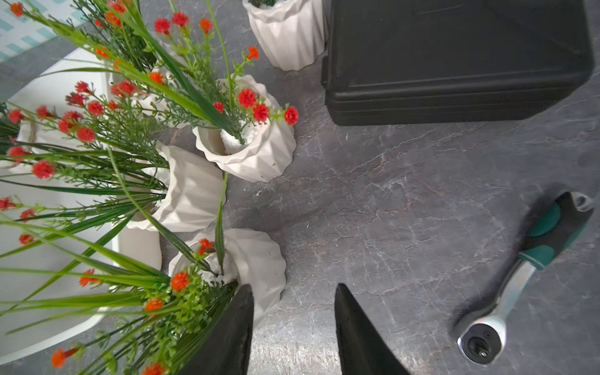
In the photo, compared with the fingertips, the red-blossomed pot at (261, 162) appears higher.
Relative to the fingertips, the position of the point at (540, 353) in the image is lower.
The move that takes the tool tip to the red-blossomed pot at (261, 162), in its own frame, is 3.5 cm to the left, 1.3 cm up and 13.1 cm forward.
